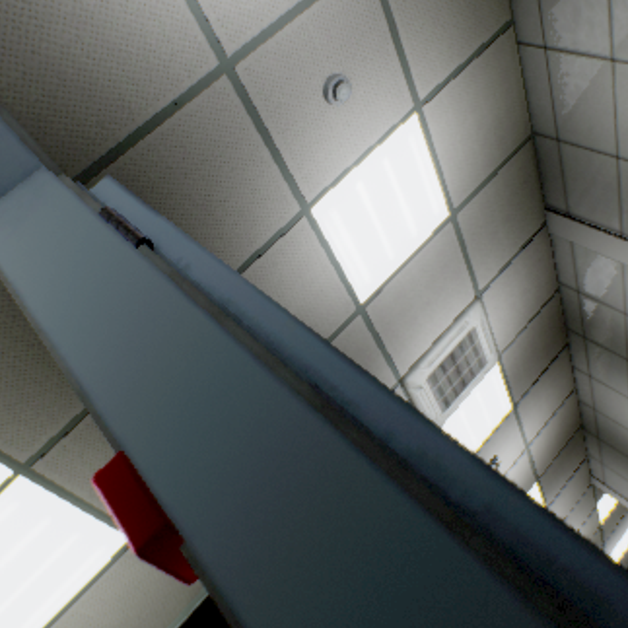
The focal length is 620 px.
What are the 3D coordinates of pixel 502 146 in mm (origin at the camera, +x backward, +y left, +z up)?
(-4532, -1428, 1273)

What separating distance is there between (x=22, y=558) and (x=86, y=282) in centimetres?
302

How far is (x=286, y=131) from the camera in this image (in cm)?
327

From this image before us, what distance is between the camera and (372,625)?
594 millimetres

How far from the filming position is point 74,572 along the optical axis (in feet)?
12.5

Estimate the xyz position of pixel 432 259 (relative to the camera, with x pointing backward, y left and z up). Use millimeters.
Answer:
(-4616, -896, 426)

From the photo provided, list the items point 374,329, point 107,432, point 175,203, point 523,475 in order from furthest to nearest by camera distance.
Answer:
point 523,475
point 374,329
point 175,203
point 107,432

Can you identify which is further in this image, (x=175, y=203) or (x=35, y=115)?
(x=175, y=203)

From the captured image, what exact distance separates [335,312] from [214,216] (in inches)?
49.6

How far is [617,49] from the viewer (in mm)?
3576

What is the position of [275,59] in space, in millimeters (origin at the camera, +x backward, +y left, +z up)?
(-3024, 193, 1290)

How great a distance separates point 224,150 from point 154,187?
0.40 meters

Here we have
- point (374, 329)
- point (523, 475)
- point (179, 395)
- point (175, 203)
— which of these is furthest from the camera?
point (523, 475)

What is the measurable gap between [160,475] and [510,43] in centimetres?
416

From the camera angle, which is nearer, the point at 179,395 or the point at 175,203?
the point at 179,395

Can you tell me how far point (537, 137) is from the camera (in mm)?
4720

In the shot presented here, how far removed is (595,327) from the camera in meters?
6.26

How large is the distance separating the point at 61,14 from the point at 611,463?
28.7ft

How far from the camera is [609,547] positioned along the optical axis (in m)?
12.5

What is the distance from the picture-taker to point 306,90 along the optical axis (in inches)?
127

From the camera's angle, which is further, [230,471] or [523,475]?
[523,475]

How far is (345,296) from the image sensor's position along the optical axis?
13.7ft

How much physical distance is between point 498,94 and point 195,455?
4.12 metres
